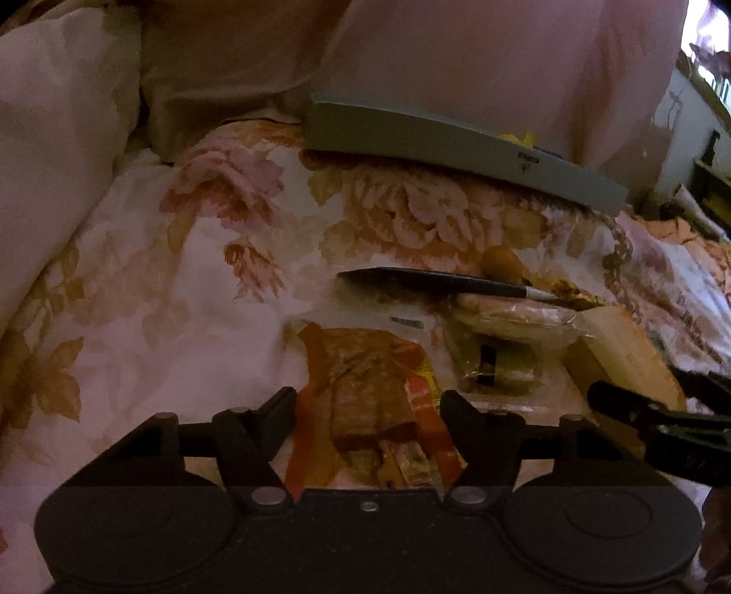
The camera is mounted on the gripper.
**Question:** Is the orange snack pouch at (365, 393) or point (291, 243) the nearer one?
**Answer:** orange snack pouch at (365, 393)

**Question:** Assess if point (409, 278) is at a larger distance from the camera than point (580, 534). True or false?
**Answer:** true

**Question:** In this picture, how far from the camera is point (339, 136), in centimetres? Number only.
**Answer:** 22.1

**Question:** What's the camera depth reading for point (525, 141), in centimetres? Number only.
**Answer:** 45.0

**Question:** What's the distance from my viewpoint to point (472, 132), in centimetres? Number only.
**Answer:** 22.6

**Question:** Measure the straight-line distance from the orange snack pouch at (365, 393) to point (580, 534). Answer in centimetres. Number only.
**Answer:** 10.3

